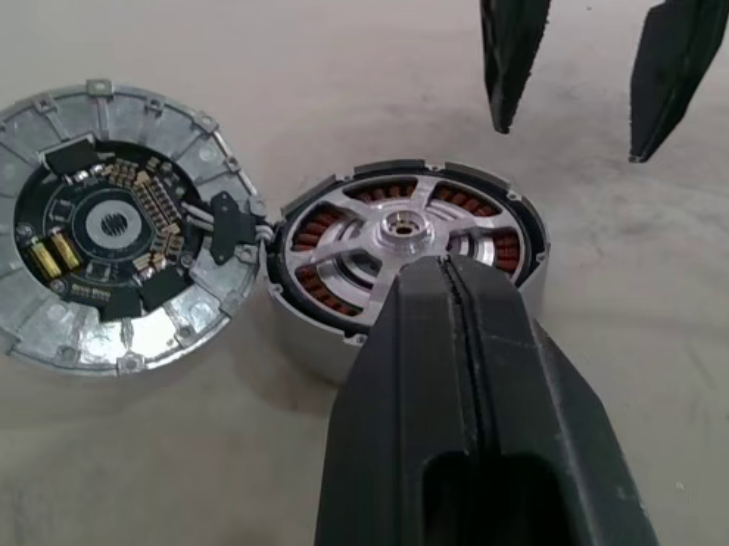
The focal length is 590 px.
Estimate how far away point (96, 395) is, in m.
0.16
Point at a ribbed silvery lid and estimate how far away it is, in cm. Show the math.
Pixel: (9, 312)
Endpoints: (21, 100), (173, 361)
Apparent size = √((173 − 21)² + (361 − 100)²) = 302 px
Actual size ≈ 8.0 cm
Distance from the camera = focal length × actual size ÷ apparent size = 590 × 8.0 ÷ 302 = 15.6 cm
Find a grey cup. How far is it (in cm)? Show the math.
Pixel: (538, 287)
Endpoints: (272, 301), (535, 211)
Apparent size = √((535 − 272)² + (301 − 211)²) = 278 px
Actual size ≈ 8.6 cm
Distance from the camera = focal length × actual size ÷ apparent size = 590 × 8.6 ÷ 278 = 18.3 cm
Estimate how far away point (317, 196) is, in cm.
19.4
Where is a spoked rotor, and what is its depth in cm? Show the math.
Pixel: (363, 240)
Endpoints: (273, 303), (532, 205)
Apparent size = √((532 − 273)² + (303 − 205)²) = 277 px
Actual size ≈ 8.7 cm
Distance from the camera = focal length × actual size ÷ apparent size = 590 × 8.7 ÷ 277 = 18.5 cm
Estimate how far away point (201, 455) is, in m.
0.15
